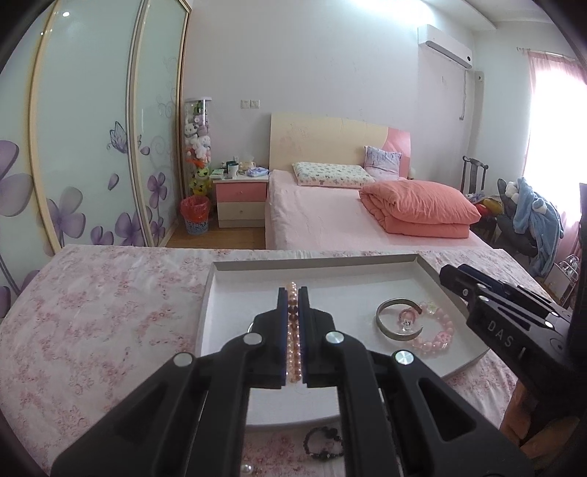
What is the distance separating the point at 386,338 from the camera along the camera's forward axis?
0.23m

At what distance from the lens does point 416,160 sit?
2.21 m

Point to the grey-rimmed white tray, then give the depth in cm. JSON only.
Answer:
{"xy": [316, 261], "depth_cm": 31.0}

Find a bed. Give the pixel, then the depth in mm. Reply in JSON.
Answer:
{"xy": [349, 220], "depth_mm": 1246}

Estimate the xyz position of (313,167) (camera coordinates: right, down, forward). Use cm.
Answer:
(17.3, -60.5, 183.8)

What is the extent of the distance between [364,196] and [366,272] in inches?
49.70

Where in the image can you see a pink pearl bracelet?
(292,330)

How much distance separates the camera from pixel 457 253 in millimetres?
411

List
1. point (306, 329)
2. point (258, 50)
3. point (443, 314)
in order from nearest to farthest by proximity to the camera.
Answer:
point (306, 329) → point (443, 314) → point (258, 50)

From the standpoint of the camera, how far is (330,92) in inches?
70.15

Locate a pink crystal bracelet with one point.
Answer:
[438,339]

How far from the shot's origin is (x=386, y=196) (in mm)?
1159

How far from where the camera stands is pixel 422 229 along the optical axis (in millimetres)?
1098

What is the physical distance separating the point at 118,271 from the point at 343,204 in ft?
4.36

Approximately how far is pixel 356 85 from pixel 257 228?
170.2 centimetres

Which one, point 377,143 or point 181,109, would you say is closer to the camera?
point 181,109

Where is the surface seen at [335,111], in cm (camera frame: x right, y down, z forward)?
(41.3, -122.1, 188.4)

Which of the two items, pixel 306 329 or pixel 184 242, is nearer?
pixel 306 329

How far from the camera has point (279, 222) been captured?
118.8 centimetres

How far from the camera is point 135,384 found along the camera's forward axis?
145 mm

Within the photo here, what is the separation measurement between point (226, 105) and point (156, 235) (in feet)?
4.25
